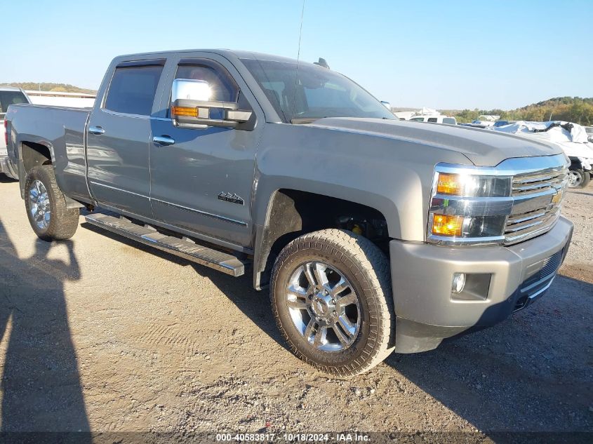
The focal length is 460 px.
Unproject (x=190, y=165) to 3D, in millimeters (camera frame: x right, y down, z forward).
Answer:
(-823, -436, 3576)

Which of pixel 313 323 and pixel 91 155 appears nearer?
pixel 313 323

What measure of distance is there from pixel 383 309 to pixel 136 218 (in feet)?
9.10

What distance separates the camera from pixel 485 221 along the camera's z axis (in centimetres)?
246

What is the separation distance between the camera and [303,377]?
9.66 feet

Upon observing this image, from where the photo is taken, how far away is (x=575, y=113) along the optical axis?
131 feet

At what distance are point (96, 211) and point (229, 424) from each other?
539 centimetres

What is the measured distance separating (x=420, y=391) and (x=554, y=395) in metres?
0.82

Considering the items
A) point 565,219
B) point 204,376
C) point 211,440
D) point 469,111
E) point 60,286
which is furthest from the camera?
point 469,111

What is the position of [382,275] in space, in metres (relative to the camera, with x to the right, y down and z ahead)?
(0.50, 0.31, 2.69)

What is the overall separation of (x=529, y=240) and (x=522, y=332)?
3.87 feet

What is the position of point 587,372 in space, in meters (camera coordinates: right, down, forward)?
(1.96, 1.02, 3.10)

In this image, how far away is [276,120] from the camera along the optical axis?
10.4 ft

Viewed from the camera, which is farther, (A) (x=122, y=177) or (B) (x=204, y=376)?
(A) (x=122, y=177)

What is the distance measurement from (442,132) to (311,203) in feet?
3.35

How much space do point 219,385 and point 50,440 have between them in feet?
3.01

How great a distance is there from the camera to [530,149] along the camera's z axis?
279 centimetres

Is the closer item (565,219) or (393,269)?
(393,269)

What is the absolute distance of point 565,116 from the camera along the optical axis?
1651 inches

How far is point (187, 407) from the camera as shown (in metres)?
2.59

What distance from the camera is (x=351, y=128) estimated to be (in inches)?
121

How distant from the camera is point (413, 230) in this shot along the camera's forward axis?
247cm

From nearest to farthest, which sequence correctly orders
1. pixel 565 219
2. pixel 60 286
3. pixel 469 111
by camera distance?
pixel 565 219, pixel 60 286, pixel 469 111
